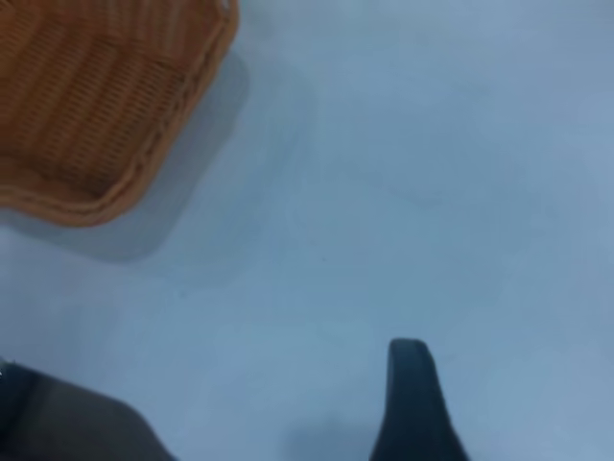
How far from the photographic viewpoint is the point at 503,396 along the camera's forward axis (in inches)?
16.59

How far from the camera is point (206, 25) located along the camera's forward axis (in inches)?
16.10

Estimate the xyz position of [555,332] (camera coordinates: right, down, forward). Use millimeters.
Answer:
(188, 73, 437)

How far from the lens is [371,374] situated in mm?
418

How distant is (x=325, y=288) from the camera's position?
17.03 inches

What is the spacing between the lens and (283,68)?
18.85 inches

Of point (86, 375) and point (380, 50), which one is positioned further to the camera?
point (380, 50)

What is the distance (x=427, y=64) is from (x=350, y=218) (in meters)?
0.151

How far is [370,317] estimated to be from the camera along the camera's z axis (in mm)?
429

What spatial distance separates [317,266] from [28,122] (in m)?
0.236

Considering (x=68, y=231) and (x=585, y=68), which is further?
(x=585, y=68)

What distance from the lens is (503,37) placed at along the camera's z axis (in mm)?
501

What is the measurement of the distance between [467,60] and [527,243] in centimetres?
16.2

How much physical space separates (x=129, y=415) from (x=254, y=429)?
3.35 inches

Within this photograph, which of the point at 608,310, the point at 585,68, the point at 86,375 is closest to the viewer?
the point at 86,375

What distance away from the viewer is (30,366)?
40.1cm

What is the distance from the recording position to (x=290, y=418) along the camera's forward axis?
40.6cm

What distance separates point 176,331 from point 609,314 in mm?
322

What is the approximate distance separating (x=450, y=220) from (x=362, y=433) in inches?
6.81

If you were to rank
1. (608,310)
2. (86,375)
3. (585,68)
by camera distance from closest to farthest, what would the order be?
(86,375), (608,310), (585,68)

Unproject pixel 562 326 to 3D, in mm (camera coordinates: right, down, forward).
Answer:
(194, 68, 439)

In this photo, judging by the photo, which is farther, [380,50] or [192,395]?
[380,50]

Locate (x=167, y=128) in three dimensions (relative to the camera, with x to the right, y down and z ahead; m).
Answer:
(-0.083, -0.065, 0.359)
